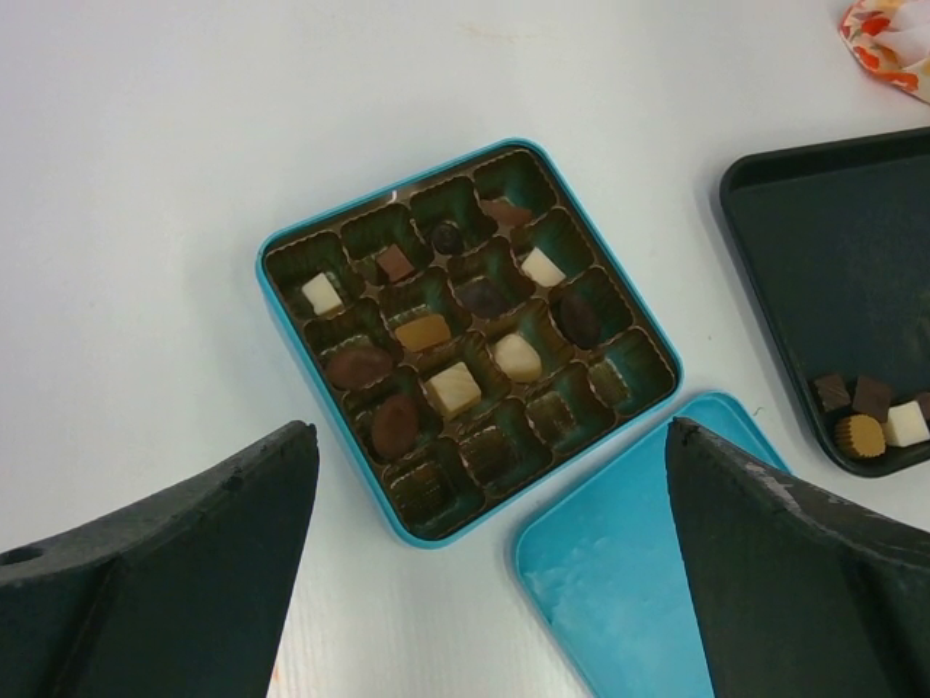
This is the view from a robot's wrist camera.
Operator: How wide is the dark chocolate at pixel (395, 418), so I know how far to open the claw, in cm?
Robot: about 2.5 centimetres
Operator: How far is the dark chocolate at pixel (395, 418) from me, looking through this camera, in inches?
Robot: about 13.5 inches
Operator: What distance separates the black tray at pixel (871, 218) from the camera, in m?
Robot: about 0.493 metres
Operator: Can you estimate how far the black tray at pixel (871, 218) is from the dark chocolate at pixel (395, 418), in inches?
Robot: about 16.0 inches
